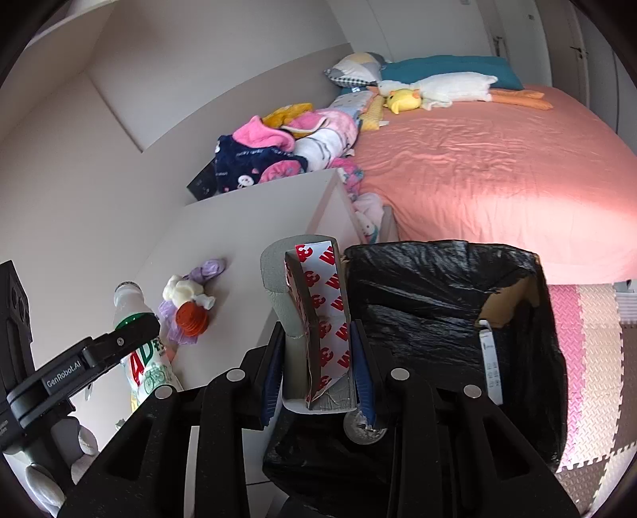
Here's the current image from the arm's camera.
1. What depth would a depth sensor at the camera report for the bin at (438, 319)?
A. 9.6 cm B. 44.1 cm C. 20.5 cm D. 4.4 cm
B
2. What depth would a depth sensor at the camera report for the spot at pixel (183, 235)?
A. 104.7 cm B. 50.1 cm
B
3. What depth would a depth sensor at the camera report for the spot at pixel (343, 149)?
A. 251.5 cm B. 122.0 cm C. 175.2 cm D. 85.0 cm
D
